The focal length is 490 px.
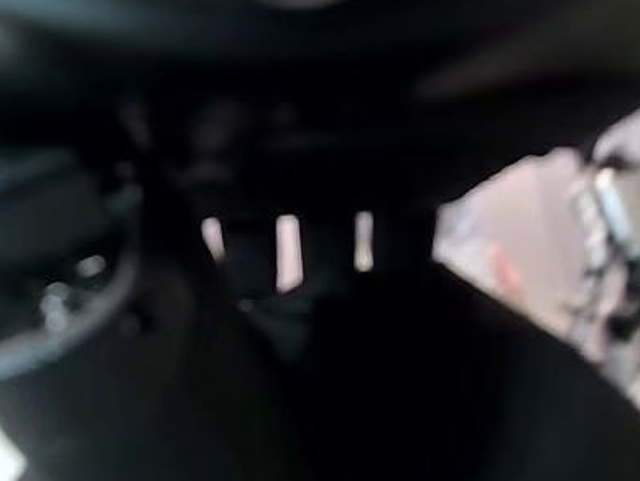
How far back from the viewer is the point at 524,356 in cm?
8.1

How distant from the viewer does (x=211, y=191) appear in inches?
2.73

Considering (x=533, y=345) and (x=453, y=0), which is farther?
(x=533, y=345)

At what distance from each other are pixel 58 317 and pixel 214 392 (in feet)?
0.068

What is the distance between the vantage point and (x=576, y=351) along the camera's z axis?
0.273ft

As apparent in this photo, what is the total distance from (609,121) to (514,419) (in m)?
0.046

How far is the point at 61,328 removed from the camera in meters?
0.054

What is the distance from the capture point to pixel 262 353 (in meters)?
0.073

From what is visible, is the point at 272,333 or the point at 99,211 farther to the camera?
the point at 272,333

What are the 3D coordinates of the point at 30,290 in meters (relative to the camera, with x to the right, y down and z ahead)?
(-0.034, 0.006, 0.057)

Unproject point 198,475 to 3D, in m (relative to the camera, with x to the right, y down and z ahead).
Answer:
(-0.016, 0.031, 0.063)

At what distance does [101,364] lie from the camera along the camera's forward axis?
55 mm

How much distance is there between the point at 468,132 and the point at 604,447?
2.06 inches

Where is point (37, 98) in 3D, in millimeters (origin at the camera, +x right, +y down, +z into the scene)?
(-31, -15, 56)

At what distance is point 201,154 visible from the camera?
64 mm

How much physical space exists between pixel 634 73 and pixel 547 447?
0.053 meters

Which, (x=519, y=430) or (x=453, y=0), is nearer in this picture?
(x=453, y=0)

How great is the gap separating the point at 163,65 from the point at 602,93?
5.3 cm

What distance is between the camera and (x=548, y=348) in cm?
8.2

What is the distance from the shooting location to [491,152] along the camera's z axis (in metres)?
0.069
